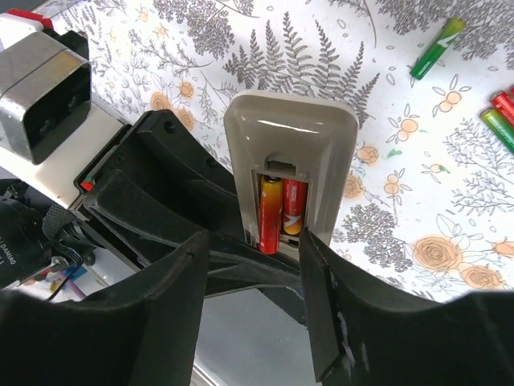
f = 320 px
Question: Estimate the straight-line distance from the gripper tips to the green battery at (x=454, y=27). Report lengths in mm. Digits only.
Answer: 196

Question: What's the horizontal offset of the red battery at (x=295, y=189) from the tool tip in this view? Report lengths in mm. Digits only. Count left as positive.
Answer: -17

